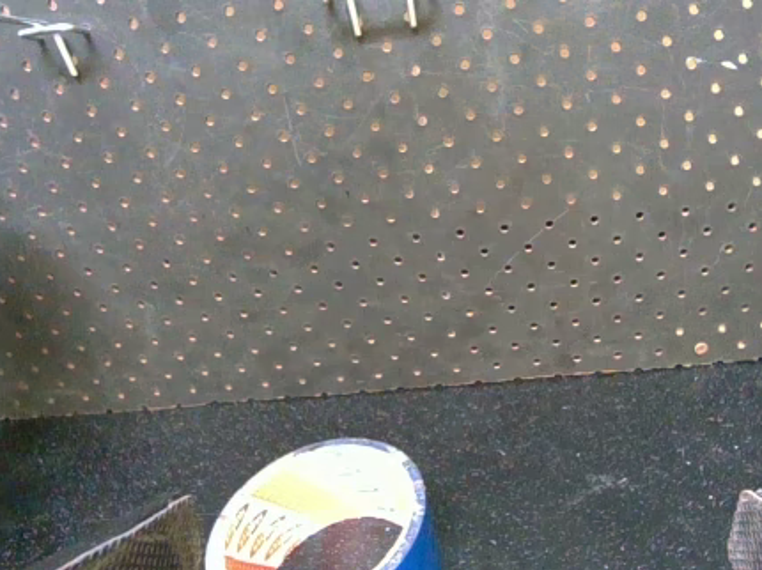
Question: sideways + vertical offset from gripper axis to the tape
Answer: Shift it 7.3 centimetres left and 15.4 centimetres down.

Question: Is the pegboard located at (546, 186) right of the gripper or left of it?
Answer: right

Question: Please estimate how far the pegboard lies ahead of the gripper tips along its pointing axis.
Answer: 25.3 centimetres forward.

